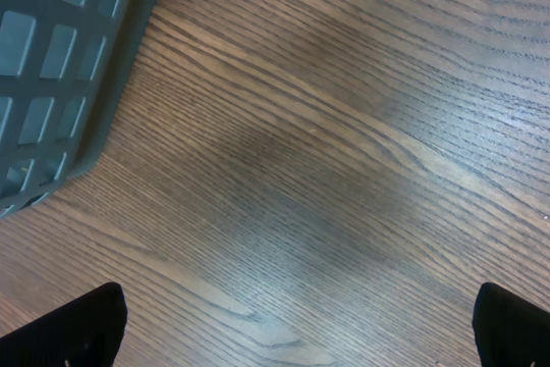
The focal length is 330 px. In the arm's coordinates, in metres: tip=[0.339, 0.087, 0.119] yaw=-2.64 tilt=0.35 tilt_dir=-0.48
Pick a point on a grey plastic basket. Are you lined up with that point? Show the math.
Grey plastic basket: at (22, 121)
Where the gripper would land: (332, 203)
Offset right in the image ≈ -0.144 m
Offset up in the image ≈ 0.052 m
Image right, in the arm's axes = (cos(yaw), sin(yaw)) = (cos(-2.64), sin(-2.64)) = (-0.877, -0.481)
Image up, in the arm's axes = (-sin(yaw), cos(yaw)) = (0.481, -0.877)
Move = offset right × image right + offset up × image up = -0.144 × (-0.877, -0.481) + 0.052 × (0.481, -0.877) = (0.151, 0.024) m
Target = tip + move = (0.339, 0.087) + (0.151, 0.024) = (0.490, 0.111) m
Length of the move = √(0.151² + 0.024²) = 0.153 m
Lined up (within 0.02 m)? 0.153 ≥ 0.02, so no
